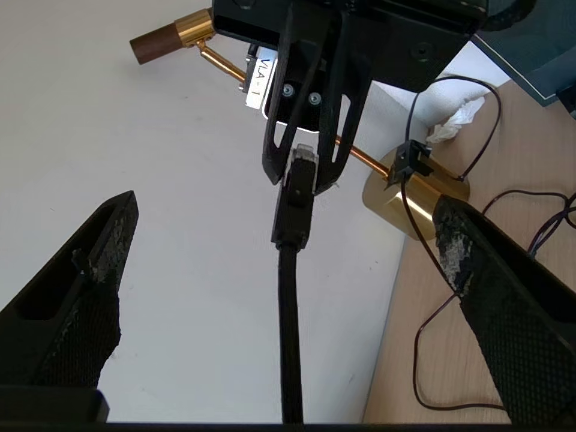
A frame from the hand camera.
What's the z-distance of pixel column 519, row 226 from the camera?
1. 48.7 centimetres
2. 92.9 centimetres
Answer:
1.
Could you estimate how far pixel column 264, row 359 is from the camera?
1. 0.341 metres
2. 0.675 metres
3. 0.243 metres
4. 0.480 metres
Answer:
4.
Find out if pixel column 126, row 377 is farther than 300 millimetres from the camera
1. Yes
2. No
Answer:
1.
